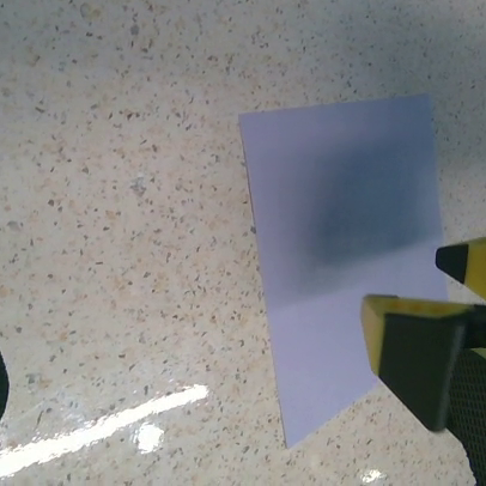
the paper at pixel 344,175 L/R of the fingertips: right
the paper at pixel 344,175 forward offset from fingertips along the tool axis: 210 mm
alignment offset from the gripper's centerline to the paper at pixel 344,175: 75 mm right, 51 mm down
